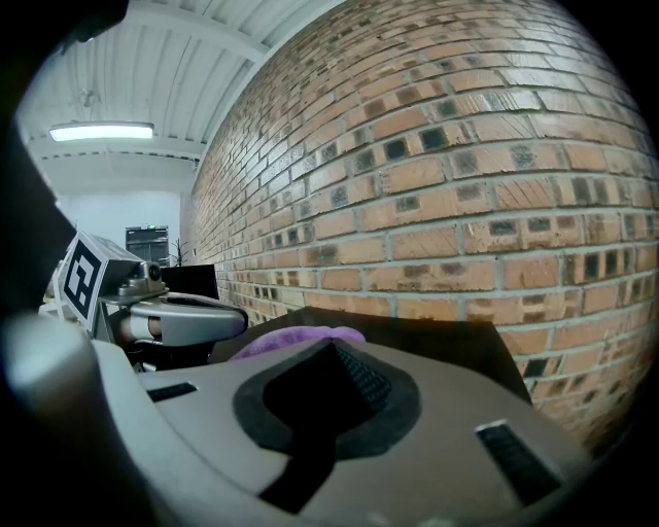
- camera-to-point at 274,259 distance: 504 mm
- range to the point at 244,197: 619 mm
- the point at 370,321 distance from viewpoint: 279 mm
